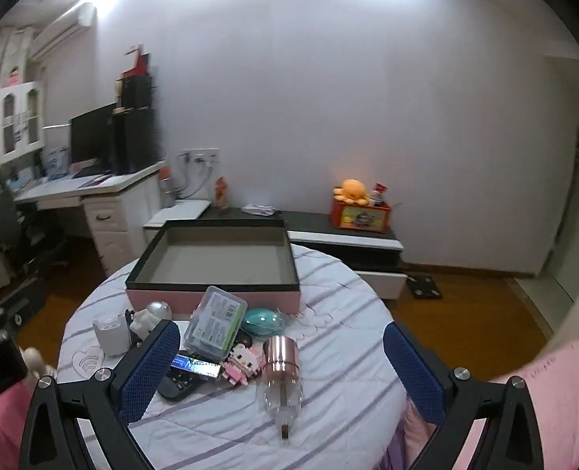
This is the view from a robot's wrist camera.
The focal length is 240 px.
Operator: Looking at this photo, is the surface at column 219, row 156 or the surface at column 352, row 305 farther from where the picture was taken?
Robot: That would be the surface at column 219, row 156.
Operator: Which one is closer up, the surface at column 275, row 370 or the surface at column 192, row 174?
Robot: The surface at column 275, row 370 sits closer.
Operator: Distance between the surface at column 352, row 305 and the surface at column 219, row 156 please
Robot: Just about 1319 mm.
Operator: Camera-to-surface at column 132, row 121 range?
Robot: I'd estimate 1041 mm.
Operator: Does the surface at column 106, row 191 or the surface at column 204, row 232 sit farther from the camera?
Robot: Farther: the surface at column 106, row 191
